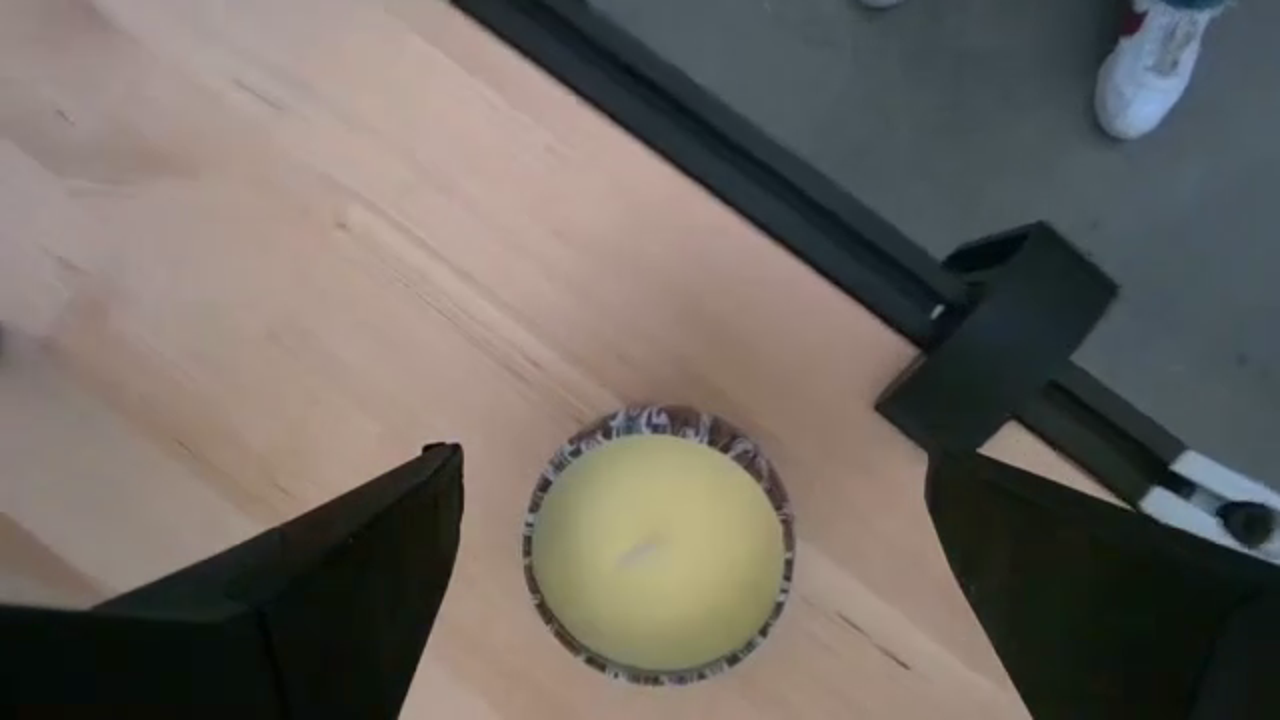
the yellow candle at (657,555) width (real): 6.0 cm
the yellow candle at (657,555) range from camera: 14.8 cm
